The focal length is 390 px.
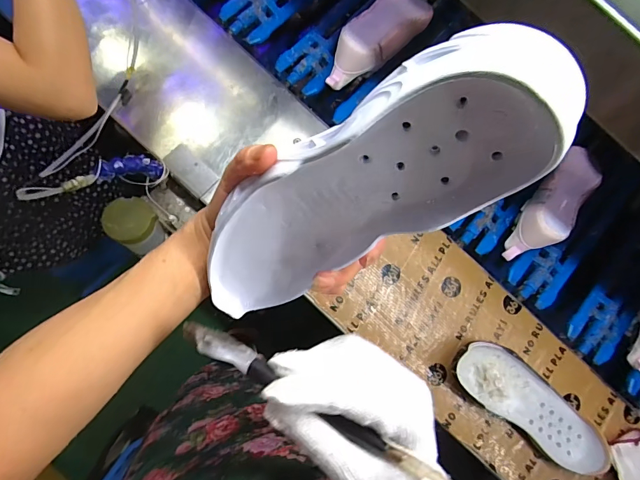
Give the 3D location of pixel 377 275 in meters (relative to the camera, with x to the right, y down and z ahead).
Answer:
(0.092, 0.057, 0.629)

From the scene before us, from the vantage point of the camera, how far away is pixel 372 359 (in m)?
0.271

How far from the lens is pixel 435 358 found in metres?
0.622

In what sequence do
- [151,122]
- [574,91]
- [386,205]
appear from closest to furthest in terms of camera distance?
1. [574,91]
2. [386,205]
3. [151,122]

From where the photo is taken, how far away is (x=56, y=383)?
0.830ft

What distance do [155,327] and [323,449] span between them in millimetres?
146

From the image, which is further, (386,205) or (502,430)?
(502,430)

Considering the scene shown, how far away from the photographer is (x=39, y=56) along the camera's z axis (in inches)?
17.12

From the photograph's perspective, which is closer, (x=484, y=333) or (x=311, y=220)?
(x=311, y=220)

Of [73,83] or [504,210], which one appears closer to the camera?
[73,83]

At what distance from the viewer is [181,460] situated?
0.399 m

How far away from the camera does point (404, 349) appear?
61.9 cm

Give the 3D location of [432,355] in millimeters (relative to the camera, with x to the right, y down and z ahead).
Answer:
(179, 184, 622)

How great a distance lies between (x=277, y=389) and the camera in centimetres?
23.8

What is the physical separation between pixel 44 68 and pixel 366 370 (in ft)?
1.550

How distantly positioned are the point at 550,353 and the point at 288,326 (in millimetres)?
602

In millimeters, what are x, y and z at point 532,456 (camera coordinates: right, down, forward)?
(328, 334, 603)

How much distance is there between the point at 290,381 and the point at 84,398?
143 mm

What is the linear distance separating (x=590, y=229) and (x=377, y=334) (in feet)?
1.361

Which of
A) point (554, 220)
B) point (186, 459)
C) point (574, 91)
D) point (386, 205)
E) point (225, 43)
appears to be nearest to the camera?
point (574, 91)

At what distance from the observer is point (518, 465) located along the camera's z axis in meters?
0.606

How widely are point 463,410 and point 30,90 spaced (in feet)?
2.363

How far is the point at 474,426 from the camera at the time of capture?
0.610 metres
